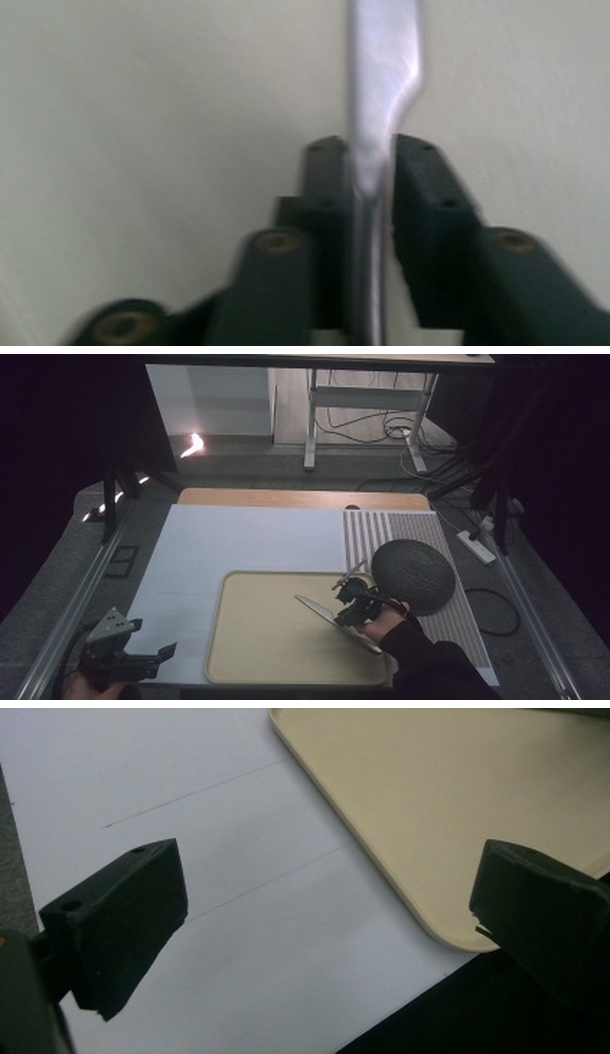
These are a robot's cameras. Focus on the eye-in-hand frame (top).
> Estimate the true distance between the knife at (382, 57) and the tray at (102, 57). Measure in meters. A rough figure will do.
0.10 metres
> Estimate the true distance between the spot at (67, 110) and the spot at (416, 310). Measure in meters. A rough figure will do.
0.13 metres
> Estimate the true distance between the spot at (382, 248) and the spot at (207, 7). Measure in meters. A rough figure will do.
0.10 metres
> Estimate the true distance between the spot at (182, 51) and the spot at (243, 196). Measure in meters. A rough figure will do.
0.05 metres
> Please report the distance between the lens and the tray at (102, 57). Measure in meters. A rough figure will do.
0.15 metres
> Is it the knife at (382, 57) or the spot at (67, 110) that's closer to the camera?
the knife at (382, 57)
> Is the spot at (382, 248) or the spot at (243, 196) the nearer one?
the spot at (382, 248)
